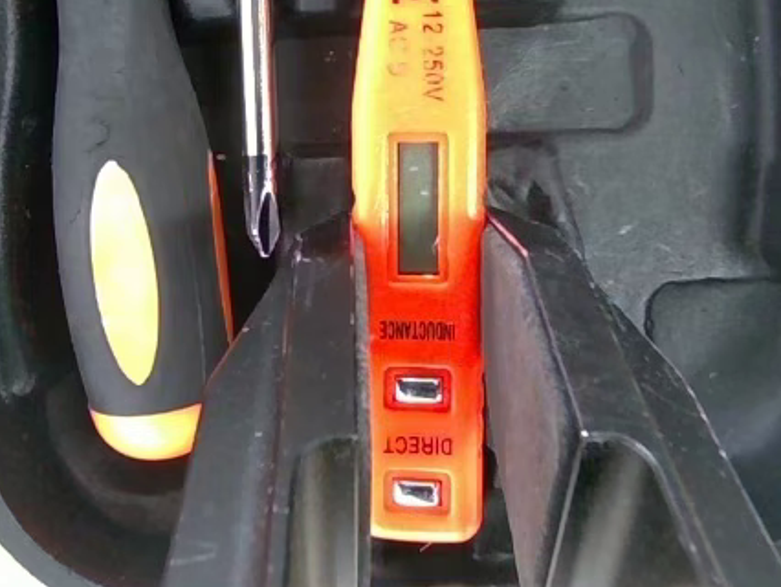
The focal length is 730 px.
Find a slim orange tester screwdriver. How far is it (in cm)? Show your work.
Position in the image: (418, 110)
Opposite edges: (352, 148), (484, 148)
Apparent span = 484 − 352 = 132 px
Physical span ≈ 1.6 cm
Distance = focal length × physical span ÷ apparent span = 730 × 1.6 ÷ 132 = 8.8 cm
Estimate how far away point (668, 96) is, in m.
0.117
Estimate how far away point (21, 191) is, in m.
0.100
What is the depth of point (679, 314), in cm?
12.0
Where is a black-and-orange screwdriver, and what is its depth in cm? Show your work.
Position in the image: (136, 213)
Opposite edges: (56, 113), (194, 98)
Apparent span = √((194 − 56)² + (113 − 98)²) = 139 px
Physical span ≈ 1.9 cm
Distance = focal length × physical span ÷ apparent span = 730 × 1.9 ÷ 139 = 10.0 cm
